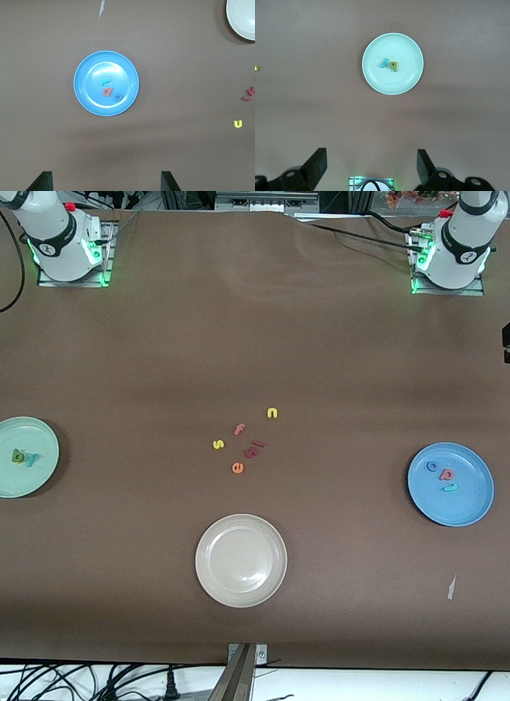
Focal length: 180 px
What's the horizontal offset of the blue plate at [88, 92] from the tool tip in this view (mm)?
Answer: left: 85mm
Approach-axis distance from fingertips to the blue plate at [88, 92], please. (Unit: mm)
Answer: ~421mm
